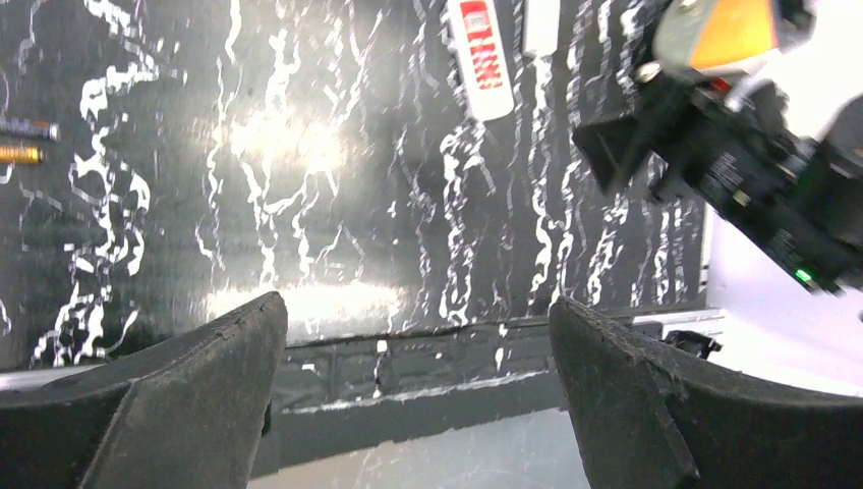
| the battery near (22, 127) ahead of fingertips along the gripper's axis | 184 mm |
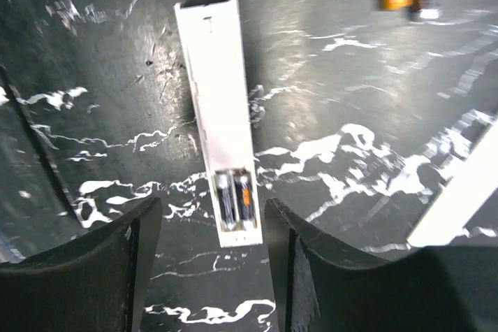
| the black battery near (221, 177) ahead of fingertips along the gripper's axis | 32 mm |
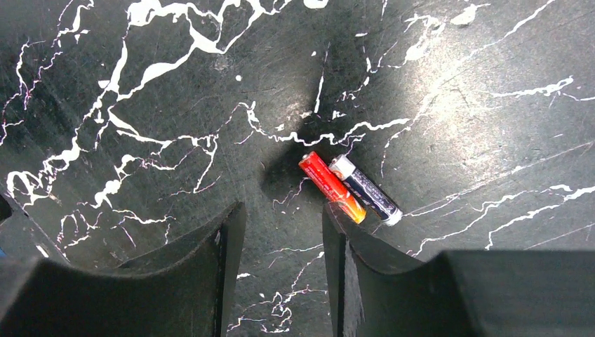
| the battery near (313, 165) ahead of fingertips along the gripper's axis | 15 mm |
